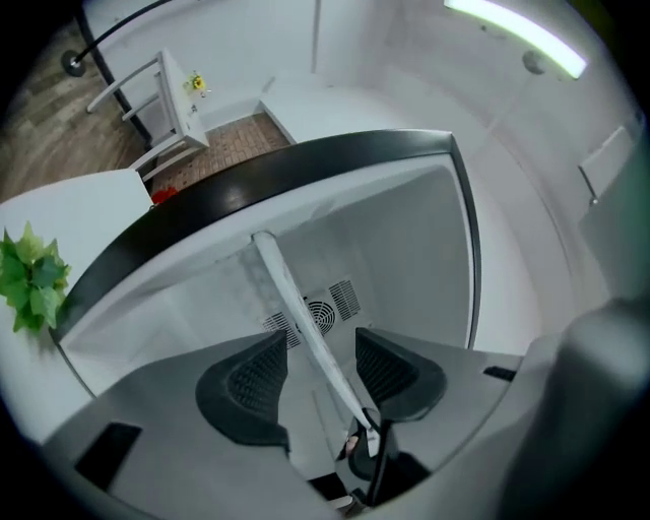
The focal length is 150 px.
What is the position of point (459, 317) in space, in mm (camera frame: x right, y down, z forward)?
(154, 68, 135)

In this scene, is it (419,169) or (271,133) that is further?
(271,133)

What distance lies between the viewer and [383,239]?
0.210 meters

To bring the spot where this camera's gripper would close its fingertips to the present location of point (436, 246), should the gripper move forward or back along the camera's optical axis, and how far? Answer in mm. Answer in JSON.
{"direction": "forward", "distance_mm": 26}

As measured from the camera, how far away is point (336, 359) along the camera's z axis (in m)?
0.323

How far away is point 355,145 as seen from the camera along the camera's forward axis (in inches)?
2.64

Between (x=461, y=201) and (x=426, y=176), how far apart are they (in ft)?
0.121

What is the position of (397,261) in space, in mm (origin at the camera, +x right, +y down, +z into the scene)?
(102, 5, 202)

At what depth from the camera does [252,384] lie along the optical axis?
2.38 inches

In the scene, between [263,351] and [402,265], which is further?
[402,265]

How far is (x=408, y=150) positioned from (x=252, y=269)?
0.882 feet

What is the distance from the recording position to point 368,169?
71mm

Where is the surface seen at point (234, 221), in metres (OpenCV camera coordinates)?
(-0.038, -0.015, 0.057)

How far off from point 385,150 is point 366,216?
14.9 cm

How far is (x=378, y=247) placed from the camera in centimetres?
23.1

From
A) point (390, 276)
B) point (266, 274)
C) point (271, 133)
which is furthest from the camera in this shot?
point (271, 133)

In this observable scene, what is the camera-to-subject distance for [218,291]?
0.790 feet

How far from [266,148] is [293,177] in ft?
4.702

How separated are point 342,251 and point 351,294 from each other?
93 millimetres

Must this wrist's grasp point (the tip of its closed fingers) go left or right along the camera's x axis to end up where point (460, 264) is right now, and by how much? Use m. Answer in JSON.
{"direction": "right", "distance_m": 0.122}

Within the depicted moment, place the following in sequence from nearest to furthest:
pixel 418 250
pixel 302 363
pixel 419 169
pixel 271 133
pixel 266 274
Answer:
pixel 419 169, pixel 418 250, pixel 266 274, pixel 302 363, pixel 271 133

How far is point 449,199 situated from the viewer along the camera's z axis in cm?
10.4

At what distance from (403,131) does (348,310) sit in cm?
30.9

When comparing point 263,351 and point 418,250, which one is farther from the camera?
point 418,250

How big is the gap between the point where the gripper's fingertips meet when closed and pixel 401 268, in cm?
14.0

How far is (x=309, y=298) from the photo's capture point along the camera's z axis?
11.33 inches

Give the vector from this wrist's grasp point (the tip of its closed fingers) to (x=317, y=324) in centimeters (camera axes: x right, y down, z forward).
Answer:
(-2.2, 7.8, 17.7)
